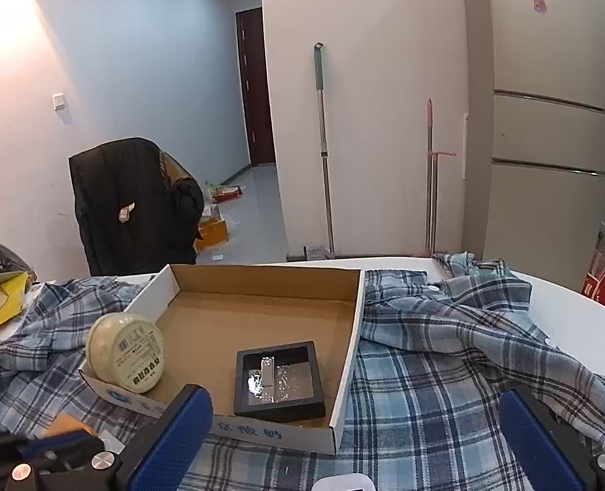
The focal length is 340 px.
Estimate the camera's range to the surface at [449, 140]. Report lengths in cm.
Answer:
It's about 145.9 cm away.
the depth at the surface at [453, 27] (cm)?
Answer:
Roughly 122.7 cm.
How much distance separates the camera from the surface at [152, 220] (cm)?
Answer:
Somewhere near 142.2 cm.
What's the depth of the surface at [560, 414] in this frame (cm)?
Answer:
Somewhere near 17.1 cm.
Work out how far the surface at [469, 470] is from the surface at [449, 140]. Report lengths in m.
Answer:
I'd say 1.550 m.
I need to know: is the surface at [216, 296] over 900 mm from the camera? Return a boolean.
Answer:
False
